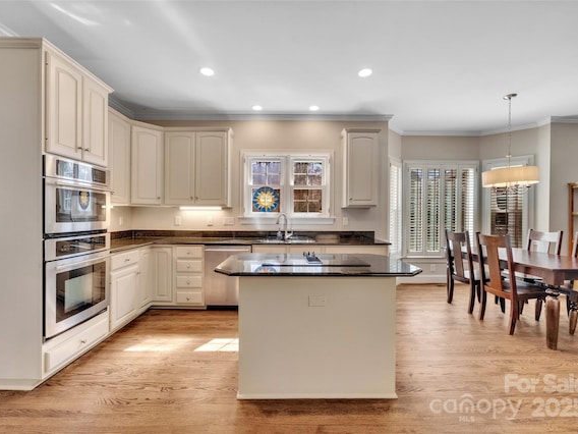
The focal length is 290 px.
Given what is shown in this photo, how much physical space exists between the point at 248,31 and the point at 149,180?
2.39 m

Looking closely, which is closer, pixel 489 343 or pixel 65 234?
pixel 65 234

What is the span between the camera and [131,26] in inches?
92.9

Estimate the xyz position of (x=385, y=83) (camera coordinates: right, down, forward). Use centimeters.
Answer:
(110, -154, 337)

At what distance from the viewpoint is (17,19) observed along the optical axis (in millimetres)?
2300

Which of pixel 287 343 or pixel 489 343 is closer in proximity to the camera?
pixel 287 343

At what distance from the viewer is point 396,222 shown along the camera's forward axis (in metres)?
5.18

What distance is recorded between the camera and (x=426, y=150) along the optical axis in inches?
210

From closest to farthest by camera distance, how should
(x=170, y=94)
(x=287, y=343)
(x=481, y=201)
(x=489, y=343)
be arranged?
(x=287, y=343) < (x=489, y=343) < (x=170, y=94) < (x=481, y=201)

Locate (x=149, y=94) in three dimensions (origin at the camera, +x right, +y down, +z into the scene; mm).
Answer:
(-1775, -1554, 3665)

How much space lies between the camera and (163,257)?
3.72 meters

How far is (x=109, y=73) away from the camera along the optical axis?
3153mm

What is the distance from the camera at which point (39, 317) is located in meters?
2.02

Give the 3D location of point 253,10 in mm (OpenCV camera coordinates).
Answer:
(-265, -1548, 2186)

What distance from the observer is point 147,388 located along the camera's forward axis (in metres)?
2.07

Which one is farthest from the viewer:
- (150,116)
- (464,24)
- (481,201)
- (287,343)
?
(481,201)

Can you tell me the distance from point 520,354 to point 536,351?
0.19 meters

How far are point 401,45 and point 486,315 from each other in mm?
3243

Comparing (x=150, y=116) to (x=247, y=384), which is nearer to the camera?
(x=247, y=384)

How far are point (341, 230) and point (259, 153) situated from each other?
1700 mm

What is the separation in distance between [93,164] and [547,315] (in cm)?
435

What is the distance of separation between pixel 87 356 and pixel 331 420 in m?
2.16

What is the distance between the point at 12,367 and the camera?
202cm
